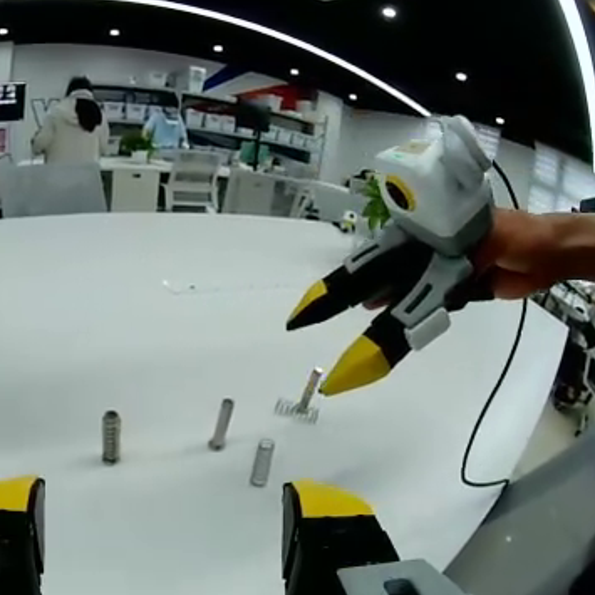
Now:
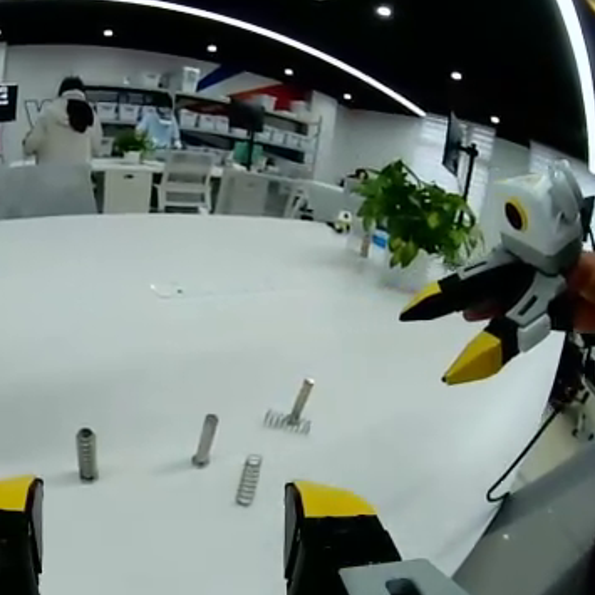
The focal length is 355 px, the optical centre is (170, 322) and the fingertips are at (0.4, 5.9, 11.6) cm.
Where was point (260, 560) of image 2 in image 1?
[268, 551]
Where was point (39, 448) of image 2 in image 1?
[59, 434]
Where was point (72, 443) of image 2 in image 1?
[98, 425]
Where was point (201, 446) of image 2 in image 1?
[218, 430]
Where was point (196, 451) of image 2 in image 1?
[213, 435]
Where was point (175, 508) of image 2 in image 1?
[192, 489]
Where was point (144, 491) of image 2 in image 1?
[163, 474]
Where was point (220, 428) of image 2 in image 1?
[235, 412]
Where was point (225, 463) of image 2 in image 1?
[240, 447]
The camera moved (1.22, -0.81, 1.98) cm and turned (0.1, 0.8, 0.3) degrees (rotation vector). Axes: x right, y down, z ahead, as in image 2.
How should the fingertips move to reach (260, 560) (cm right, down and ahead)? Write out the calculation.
Match in image 1: (268, 551)
Lens distortion: too large to triangulate
Estimated depth ≈ 22.2 cm
Right of the camera ≈ 6.9 cm
Down from the camera ≈ 18.3 cm
From the fingertips = (right, down, depth) − fingertips = (6.9, 18.3, 22.2) − (0.4, 5.9, 11.6) = (6.5, 12.4, 10.6) cm
Between the fingers? no
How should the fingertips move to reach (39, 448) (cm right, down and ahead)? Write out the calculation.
Match in image 1: (59, 434)
Lens distortion: too large to triangulate
Estimated depth ≈ 30.0 cm
Right of the camera ≈ -12.2 cm
Down from the camera ≈ 11.7 cm
From the fingertips = (right, down, depth) − fingertips = (-12.2, 11.7, 30.0) − (0.4, 5.9, 11.6) = (-12.6, 5.8, 18.4) cm
Between the fingers? no
